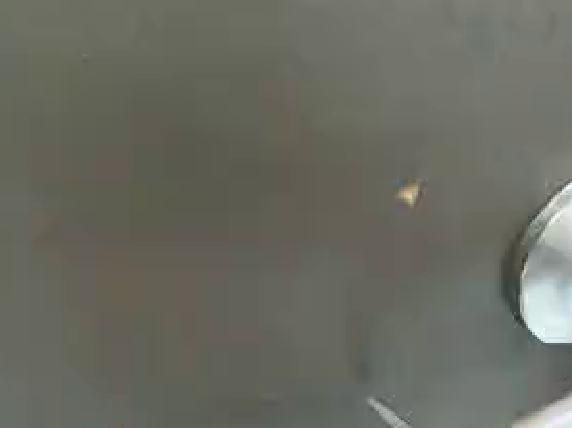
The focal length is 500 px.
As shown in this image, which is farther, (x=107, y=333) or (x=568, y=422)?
(x=107, y=333)

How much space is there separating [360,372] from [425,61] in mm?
125

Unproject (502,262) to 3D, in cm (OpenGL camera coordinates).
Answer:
(8.8, -2.0, -19.9)

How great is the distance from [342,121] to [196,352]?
0.342 feet

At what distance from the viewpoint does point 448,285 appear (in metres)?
0.200

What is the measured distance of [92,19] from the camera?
155 mm

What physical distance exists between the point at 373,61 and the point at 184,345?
0.404 feet

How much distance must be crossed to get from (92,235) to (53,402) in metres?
0.079

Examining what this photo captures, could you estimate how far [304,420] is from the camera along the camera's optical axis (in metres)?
0.218

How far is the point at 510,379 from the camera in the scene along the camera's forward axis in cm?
22.4

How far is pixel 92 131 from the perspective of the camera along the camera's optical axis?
0.541 feet

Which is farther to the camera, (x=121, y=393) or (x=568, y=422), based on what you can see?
(x=121, y=393)

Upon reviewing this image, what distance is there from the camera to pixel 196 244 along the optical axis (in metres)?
0.181

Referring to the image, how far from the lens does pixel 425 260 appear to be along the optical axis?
19.5 centimetres

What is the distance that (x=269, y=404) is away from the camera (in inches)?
8.36

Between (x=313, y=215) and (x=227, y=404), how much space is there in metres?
0.094

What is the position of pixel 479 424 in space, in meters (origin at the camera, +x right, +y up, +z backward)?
(0.099, -0.107, -0.234)

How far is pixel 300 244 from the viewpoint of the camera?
186mm

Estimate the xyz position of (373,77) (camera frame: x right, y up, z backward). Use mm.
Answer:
(28, 41, -169)

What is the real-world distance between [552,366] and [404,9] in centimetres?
17.2
